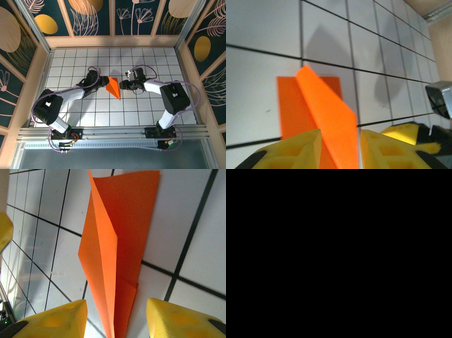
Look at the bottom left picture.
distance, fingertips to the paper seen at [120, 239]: 7 cm.
